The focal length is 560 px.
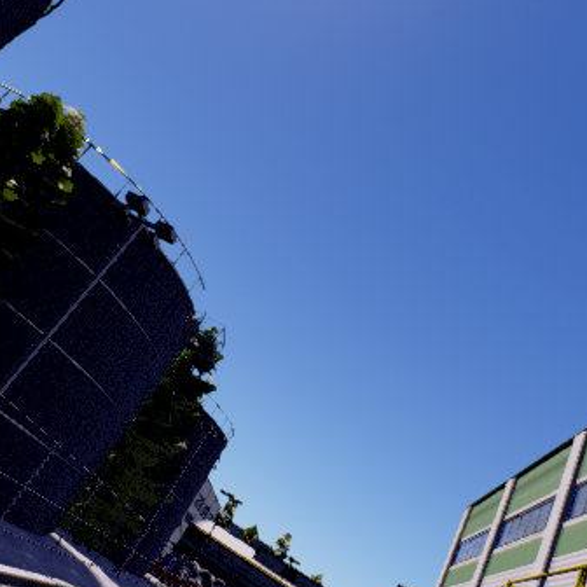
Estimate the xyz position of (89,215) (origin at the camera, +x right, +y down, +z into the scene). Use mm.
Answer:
(-8344, -3129, 21860)

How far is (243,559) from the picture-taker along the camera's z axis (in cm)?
7486

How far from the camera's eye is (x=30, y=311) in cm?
2008

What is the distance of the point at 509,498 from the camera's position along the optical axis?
30.5 metres

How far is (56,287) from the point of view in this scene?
68.2 feet

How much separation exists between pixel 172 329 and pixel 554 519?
17.7 meters

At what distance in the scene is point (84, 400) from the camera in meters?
22.3

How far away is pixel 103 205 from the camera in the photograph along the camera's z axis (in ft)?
73.1

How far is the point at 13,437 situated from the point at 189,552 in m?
63.0

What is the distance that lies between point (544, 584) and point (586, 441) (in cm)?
603

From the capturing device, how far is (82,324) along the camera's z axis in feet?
70.8

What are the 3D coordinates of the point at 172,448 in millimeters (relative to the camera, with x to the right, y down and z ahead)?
(-8384, 10433, 36824)

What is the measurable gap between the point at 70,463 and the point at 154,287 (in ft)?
27.3

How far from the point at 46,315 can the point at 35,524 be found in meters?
9.10

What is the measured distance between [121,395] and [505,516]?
20508 mm

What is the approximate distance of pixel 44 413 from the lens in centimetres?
2071

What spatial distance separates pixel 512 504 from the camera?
2983 centimetres

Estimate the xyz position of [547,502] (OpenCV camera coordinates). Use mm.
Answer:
(10730, 9030, 25347)
